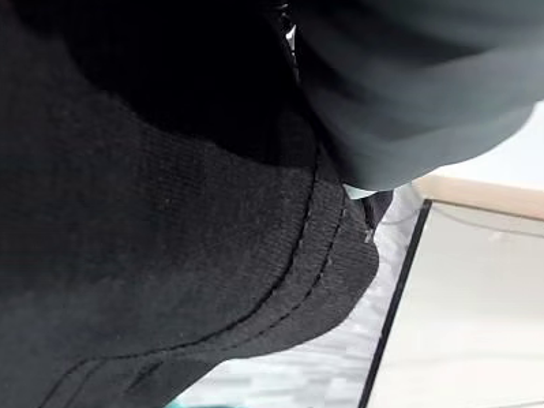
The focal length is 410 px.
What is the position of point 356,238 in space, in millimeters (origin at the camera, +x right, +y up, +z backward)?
(17, -7, -85)

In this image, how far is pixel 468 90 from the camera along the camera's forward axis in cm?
7.6

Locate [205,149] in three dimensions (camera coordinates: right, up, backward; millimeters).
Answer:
(-12, 10, -71)

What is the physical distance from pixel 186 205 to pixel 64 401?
0.052 meters

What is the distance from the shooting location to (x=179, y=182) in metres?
0.071

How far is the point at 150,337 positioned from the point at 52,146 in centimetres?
4.0

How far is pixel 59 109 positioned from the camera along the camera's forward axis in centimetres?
7.1

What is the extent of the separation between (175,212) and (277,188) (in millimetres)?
19

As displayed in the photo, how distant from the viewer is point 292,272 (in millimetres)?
77

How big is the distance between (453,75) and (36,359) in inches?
3.69

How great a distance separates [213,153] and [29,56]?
3.7cm

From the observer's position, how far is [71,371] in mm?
82

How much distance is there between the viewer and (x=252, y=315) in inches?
3.02

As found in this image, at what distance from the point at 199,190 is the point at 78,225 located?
23 mm

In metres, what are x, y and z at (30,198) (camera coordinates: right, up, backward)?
(-0.043, 0.001, -0.069)

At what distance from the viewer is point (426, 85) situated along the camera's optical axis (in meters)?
0.075

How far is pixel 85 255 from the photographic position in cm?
7.1

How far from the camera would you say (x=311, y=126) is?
0.257ft
